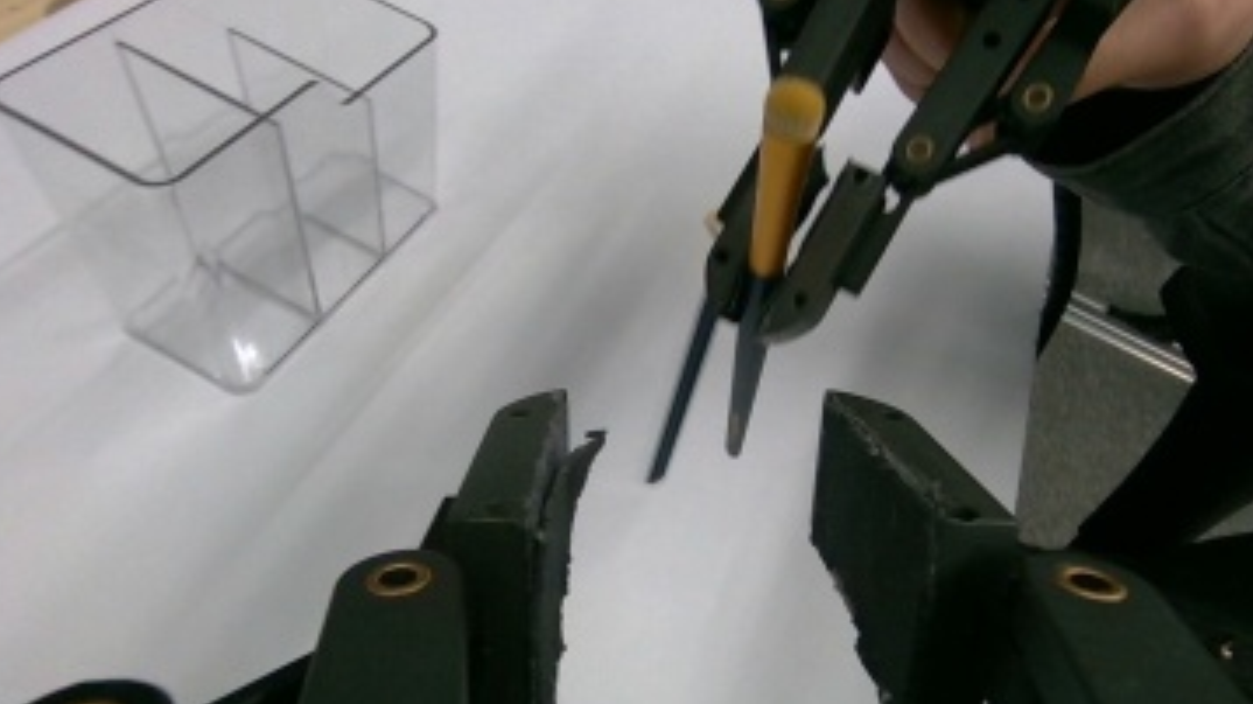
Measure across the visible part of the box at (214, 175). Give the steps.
Real size ≈ 13.8 cm
Opposite edges: (82, 258), (433, 40)
Size in the image = √((433 − 82)² + (258 − 40)²) = 413 px
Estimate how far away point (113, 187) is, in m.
0.20
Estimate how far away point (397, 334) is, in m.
0.31
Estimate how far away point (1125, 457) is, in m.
1.19
